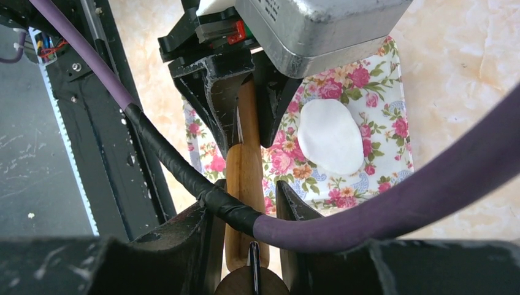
Suppose someone stood far beyond both objects, looking straight back toward the camera. Which would be farther from them, the wooden rolling pin located at column 244, row 171 or the dumpling wrapper located at column 329, row 133?
A. the wooden rolling pin
B. the dumpling wrapper
Answer:
A
If the arm drove the camera straight at either of the dumpling wrapper located at column 329, row 133 or the wooden rolling pin located at column 244, row 171 at the same speed, which would leave more time to stop before impact?
A. the wooden rolling pin
B. the dumpling wrapper
Answer:
B
If the wooden rolling pin located at column 244, row 171 were moved to the other side of the dumpling wrapper located at column 329, row 133, which way would it travel in the picture, left or right?
A. left
B. right
Answer:
B
Suppose the wooden rolling pin located at column 244, row 171 and the dumpling wrapper located at column 329, row 133 swapped positions. From the camera's view, which side of the wooden rolling pin located at column 244, row 171 would the dumpling wrapper located at column 329, row 133 sit on, right or left?
A. left
B. right
Answer:
A
